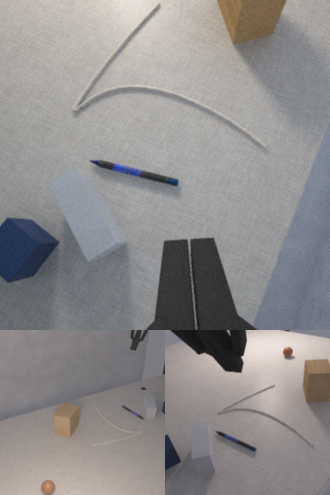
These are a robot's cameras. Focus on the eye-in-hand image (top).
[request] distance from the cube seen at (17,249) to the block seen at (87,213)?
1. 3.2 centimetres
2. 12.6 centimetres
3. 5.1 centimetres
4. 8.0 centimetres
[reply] 4
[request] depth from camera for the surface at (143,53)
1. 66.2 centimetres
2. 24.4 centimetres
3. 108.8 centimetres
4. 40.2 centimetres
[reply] 4
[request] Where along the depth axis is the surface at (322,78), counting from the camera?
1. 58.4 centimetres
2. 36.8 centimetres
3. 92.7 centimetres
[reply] 2
